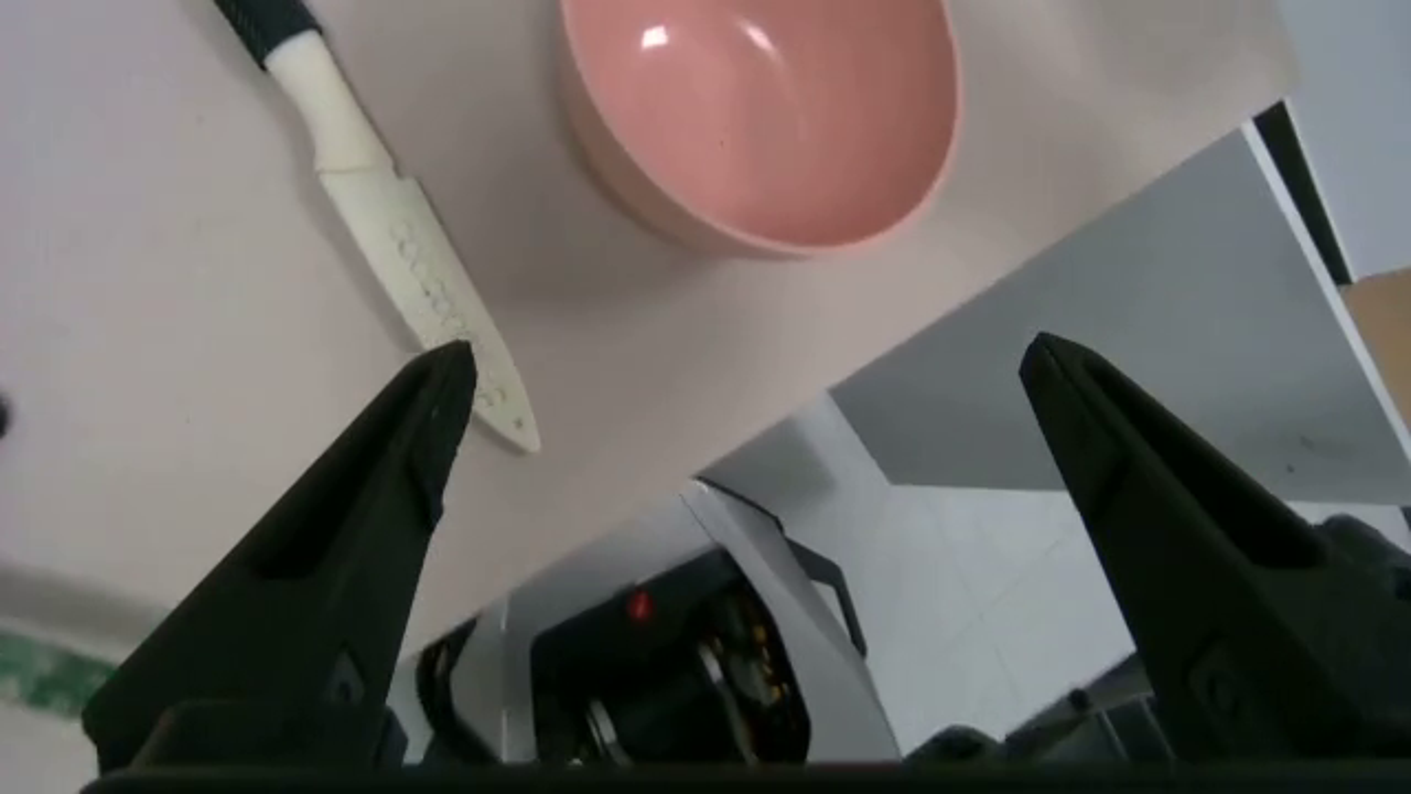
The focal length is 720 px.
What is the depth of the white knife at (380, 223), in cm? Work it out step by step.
Actual size ≈ 3.0 cm
Edges: (352, 240), (427, 196)
Size in pixels = √((427 − 352)² + (240 − 196)²) = 87 px
Distance from the camera = focal length × actual size ÷ size in pixels = 720 × 3.0 ÷ 87 = 24.8 cm
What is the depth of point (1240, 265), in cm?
56.5
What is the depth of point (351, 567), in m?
0.080
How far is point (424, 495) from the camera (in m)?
0.104
